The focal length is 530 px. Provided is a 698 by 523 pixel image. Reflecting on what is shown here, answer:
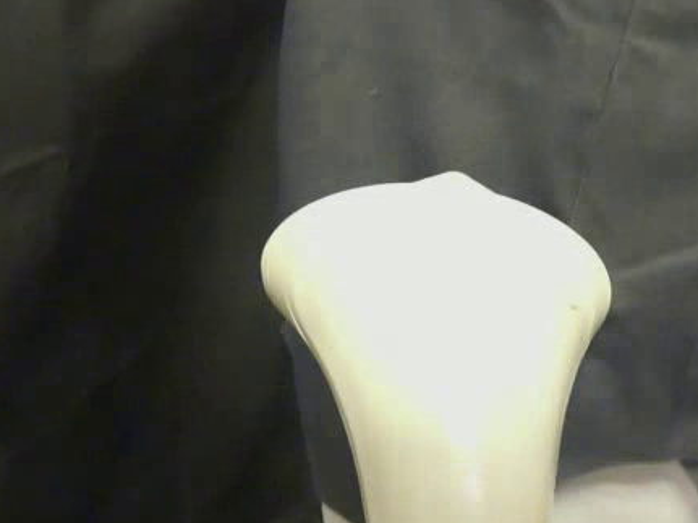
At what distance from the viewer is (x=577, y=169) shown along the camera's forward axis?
0.16m

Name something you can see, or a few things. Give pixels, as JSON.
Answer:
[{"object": "cream-white garment steamer", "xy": [441, 413]}, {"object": "grey button-up shirt", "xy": [546, 38]}]

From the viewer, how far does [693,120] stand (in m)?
0.13

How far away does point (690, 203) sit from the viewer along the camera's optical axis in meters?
0.14

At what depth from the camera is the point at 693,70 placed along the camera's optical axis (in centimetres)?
13.1

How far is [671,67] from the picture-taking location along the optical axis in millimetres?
134

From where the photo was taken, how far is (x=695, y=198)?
140mm

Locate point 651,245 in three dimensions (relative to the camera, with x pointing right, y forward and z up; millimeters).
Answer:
(93, 147, 10)

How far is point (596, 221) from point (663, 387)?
0.07 meters

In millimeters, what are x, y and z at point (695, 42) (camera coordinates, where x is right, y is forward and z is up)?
(99, 128, 87)

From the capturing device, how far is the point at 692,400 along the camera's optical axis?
0.15 m

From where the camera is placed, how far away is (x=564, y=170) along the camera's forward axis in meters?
0.16
